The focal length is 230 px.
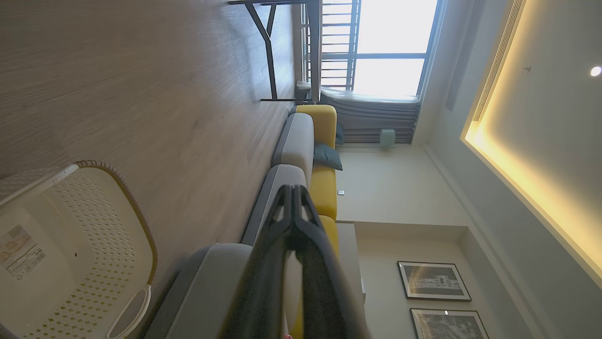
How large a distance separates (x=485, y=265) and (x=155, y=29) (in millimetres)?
2890

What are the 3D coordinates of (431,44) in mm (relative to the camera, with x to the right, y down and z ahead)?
(1813, -1616, 3102)

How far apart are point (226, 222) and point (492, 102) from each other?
9.493ft

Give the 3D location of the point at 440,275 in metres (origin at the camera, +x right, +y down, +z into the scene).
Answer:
(1.362, 1.095, 2.169)

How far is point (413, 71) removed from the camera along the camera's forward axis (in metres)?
3.42

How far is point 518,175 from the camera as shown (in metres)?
2.04

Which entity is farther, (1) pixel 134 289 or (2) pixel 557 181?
(2) pixel 557 181

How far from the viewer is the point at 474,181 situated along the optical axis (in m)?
2.57

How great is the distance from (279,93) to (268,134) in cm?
57.7

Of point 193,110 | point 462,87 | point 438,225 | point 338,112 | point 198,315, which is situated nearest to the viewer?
point 198,315

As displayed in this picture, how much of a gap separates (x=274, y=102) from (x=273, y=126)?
21.8 cm

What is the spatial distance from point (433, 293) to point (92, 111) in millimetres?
2609

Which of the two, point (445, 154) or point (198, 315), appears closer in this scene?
point (198, 315)

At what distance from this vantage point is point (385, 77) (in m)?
3.49

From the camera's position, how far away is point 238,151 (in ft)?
4.42

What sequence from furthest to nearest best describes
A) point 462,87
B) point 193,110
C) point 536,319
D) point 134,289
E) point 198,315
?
point 462,87, point 536,319, point 193,110, point 198,315, point 134,289

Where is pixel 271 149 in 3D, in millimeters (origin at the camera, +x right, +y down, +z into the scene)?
(-252, -118, 2100)

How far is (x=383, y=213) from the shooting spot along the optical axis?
100.49 inches

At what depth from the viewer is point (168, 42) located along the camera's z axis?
732 mm

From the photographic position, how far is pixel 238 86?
1.31 m

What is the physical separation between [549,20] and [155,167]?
296.0 cm

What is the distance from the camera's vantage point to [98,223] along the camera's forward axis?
44.1 cm

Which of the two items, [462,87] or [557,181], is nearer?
[557,181]
